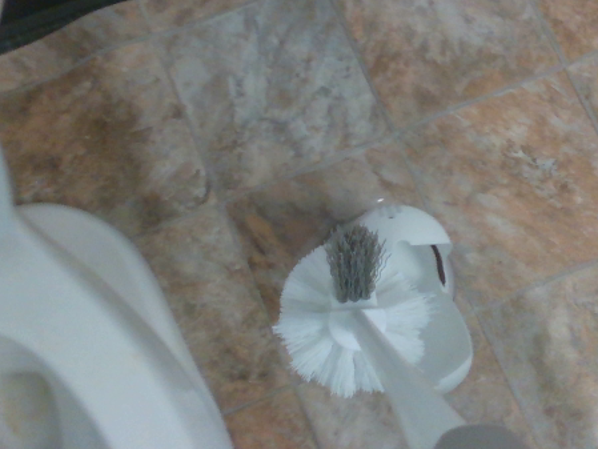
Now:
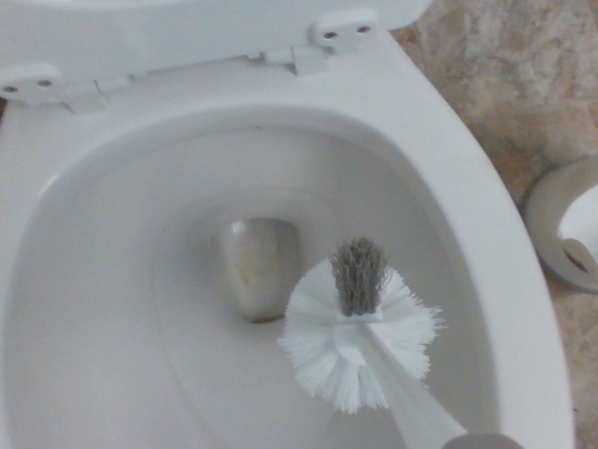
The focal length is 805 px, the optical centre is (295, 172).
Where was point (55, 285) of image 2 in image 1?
out of view
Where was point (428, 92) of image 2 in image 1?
[66, 285]
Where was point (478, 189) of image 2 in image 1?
[130, 388]
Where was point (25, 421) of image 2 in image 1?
out of view
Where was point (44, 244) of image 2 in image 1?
out of view
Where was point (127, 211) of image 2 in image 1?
out of view
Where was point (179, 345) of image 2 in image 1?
out of view
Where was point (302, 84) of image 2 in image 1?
out of view
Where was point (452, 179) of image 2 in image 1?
[101, 381]
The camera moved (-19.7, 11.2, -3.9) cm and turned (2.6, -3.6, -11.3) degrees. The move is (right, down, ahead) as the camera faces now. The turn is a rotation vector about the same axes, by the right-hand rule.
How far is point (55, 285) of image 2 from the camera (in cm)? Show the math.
In image 1: out of view, so can't triangulate
Depth ≈ 53.4 cm
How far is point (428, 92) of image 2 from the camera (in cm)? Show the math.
In image 1: (66, 285)
Lens distortion: small
Corrected for the turn = (66, 285) rotated by (-2.6, 3.6, 11.3) degrees = (97, 278)
Shift in x = 97 − 428 = -331 px
Pixels from centre = 97 − 295 = -198 px
Depth = (focal length × move right − pixels from centre × move ahead) / shift = (805 × (-19.7) − (-198) × (-3.9)) / (-331) = (-15858.5 − 772.2) / (-331) = -16630.7 / (-331) = 50.2 cm
